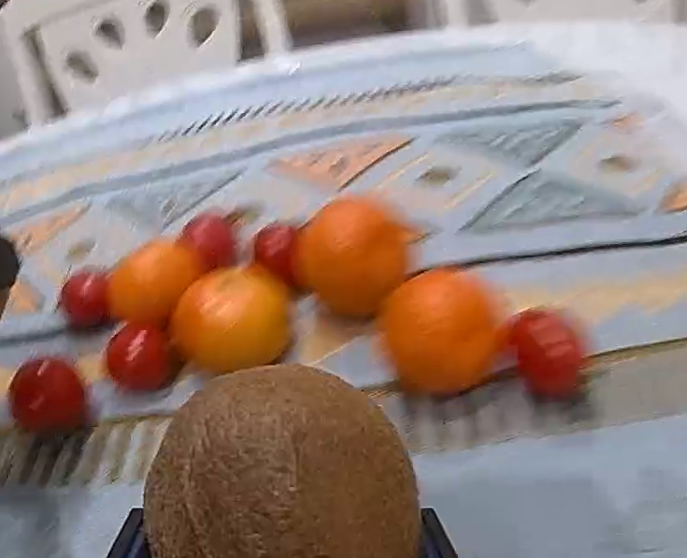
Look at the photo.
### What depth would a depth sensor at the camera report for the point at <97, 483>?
18.4cm

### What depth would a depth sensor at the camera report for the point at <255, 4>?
65.1cm

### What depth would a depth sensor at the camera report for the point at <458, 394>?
18.9cm

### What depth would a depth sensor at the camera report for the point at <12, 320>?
27.4cm

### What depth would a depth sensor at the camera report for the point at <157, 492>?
9.7cm

